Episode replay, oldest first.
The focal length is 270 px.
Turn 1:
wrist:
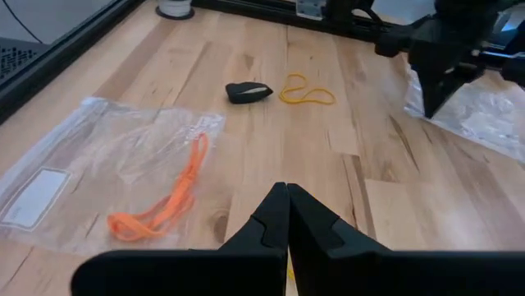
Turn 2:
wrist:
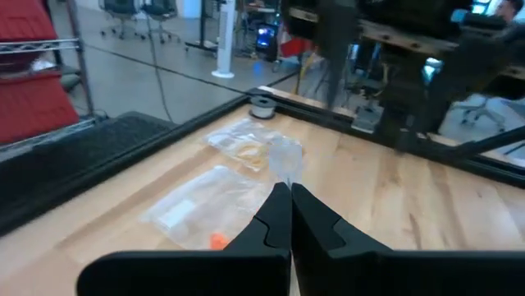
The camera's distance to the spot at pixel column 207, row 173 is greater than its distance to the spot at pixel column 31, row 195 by 11.6 cm.
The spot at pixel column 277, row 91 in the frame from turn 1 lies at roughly 35.8 cm from the camera.
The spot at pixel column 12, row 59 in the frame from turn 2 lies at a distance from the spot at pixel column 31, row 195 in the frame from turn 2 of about 92.5 cm.
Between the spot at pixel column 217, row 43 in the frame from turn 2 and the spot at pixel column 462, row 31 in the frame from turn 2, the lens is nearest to the spot at pixel column 462, row 31 in the frame from turn 2.
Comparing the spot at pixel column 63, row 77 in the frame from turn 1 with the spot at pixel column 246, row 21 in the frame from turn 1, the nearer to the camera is the spot at pixel column 63, row 77 in the frame from turn 1.
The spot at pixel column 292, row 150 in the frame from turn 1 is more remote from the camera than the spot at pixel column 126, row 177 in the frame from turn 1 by 5.5 cm.
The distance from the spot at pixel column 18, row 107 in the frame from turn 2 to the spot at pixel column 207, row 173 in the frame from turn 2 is 98.2 cm.
